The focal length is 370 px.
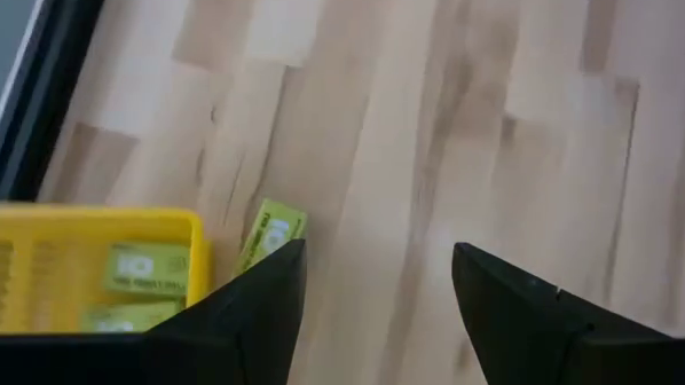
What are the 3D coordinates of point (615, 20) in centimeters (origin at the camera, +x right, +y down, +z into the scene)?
(20.2, -12.8, 26.9)

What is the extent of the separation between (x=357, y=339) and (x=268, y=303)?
0.180 meters

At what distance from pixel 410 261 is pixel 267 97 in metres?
0.149

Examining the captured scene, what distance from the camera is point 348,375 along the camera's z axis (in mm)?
233

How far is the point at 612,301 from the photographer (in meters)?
0.241

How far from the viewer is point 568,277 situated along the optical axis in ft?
0.798

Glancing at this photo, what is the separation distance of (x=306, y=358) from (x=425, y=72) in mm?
209

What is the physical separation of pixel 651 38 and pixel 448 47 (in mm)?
150

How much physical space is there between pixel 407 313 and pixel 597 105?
0.650 feet

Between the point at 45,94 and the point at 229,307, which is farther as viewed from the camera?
the point at 45,94

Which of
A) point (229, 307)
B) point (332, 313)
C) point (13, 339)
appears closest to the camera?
point (13, 339)

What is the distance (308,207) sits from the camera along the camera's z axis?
0.248m

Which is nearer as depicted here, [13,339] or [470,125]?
[13,339]

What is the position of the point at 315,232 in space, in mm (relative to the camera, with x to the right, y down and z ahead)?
(-18, 26, 246)

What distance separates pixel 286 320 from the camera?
0.278 ft

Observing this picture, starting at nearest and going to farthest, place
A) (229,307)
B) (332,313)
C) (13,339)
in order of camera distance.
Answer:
(13,339) → (229,307) → (332,313)

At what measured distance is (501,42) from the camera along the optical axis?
268 mm

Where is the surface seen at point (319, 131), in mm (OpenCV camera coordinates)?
(-16, -42, 256)

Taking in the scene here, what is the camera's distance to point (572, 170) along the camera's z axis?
0.832 ft

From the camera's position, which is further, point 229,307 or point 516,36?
point 516,36

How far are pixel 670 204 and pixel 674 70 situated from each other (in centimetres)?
9.9

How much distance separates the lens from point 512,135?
257mm

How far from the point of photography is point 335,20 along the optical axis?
270mm
